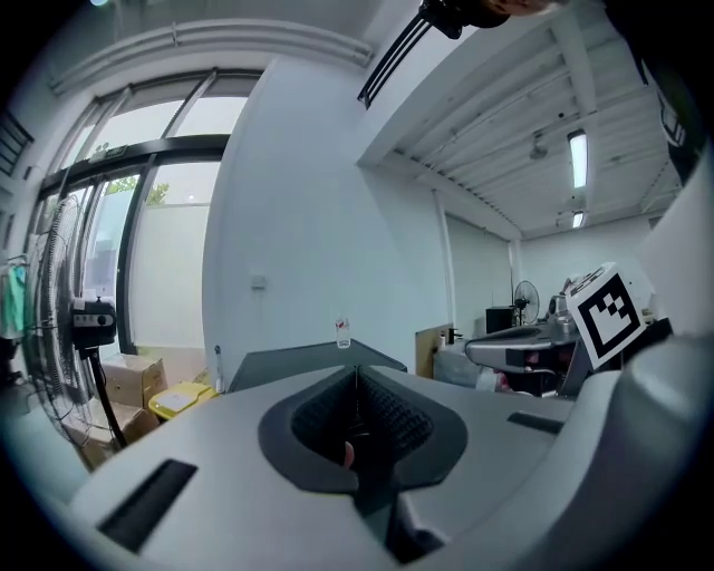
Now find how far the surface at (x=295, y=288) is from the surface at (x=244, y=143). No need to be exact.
139 centimetres
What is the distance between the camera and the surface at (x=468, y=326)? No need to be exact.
245 centimetres
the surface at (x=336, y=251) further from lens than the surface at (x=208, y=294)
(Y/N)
Y
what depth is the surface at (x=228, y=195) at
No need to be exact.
103 centimetres
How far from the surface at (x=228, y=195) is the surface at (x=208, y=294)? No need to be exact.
75 centimetres
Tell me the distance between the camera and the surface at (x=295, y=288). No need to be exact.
121 centimetres
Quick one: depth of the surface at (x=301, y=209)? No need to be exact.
128 centimetres
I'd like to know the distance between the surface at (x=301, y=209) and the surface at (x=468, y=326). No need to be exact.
291 centimetres
